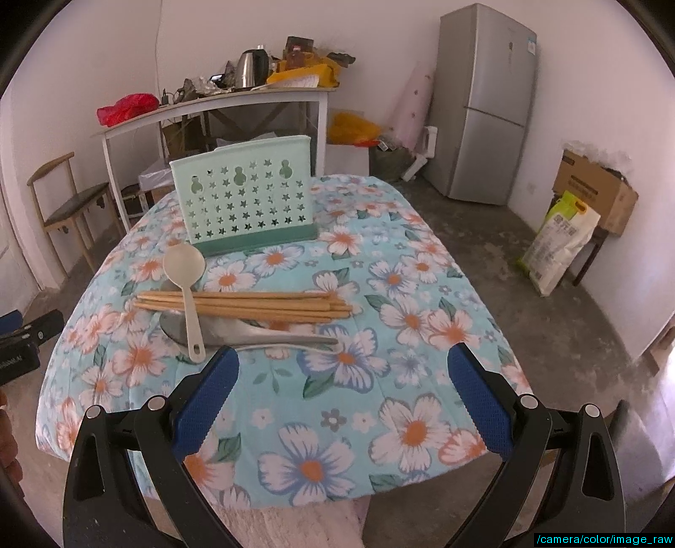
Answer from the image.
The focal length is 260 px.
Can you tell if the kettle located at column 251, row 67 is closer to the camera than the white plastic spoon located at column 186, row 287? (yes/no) no
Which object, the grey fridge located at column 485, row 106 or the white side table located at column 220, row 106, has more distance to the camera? the grey fridge
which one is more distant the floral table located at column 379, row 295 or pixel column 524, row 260 pixel column 524, row 260
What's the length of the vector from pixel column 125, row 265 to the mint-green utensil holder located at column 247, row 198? 8.5 inches
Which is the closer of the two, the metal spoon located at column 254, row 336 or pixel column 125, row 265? the metal spoon located at column 254, row 336
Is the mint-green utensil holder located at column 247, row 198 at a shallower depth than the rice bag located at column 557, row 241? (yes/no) yes
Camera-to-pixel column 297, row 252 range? 12.7 inches
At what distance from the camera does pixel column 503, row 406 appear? 2.4 inches
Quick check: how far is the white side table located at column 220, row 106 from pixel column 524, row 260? 62.3 inches
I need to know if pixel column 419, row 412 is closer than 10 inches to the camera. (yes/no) yes
